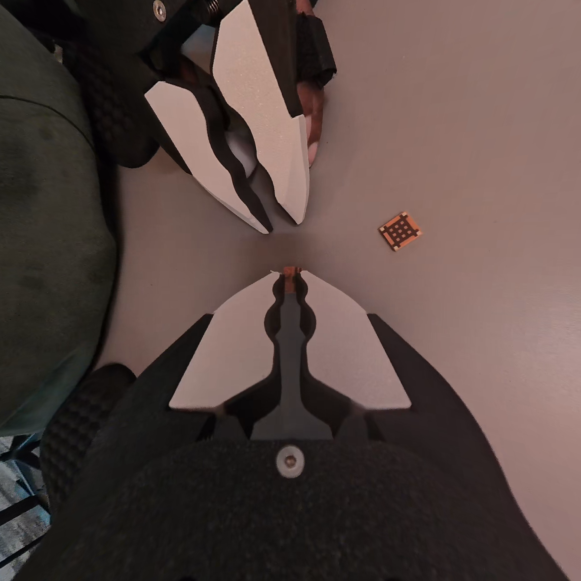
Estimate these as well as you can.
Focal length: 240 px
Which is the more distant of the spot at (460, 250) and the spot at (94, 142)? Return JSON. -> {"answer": "spot at (94, 142)"}
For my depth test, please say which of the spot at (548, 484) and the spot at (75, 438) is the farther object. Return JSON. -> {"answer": "spot at (75, 438)"}
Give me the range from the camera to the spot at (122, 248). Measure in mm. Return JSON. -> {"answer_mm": 245}
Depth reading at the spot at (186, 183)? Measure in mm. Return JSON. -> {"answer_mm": 209}
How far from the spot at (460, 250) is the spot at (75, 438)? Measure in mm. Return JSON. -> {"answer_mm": 351}
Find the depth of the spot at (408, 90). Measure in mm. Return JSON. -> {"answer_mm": 136}
